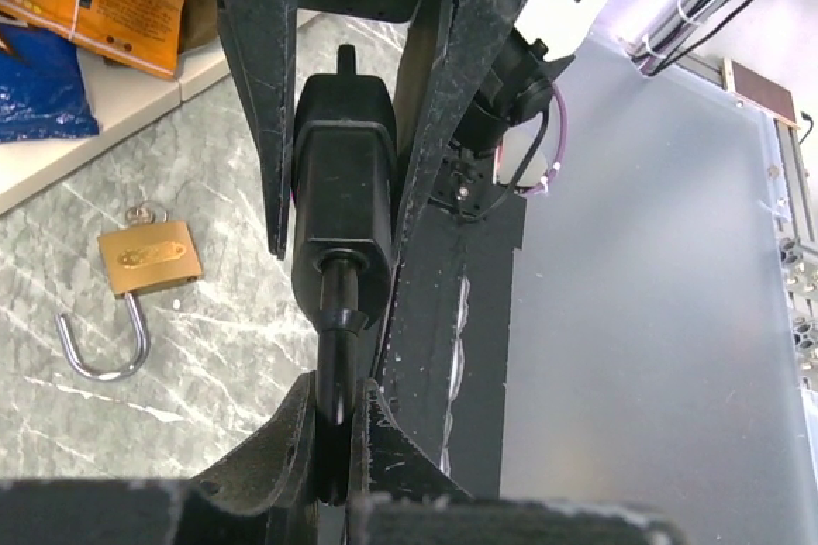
What's the lock seen at (152, 257)'s width? Tell me briefly. Answer: The lock seen at (152, 257) measures 6.6cm across.
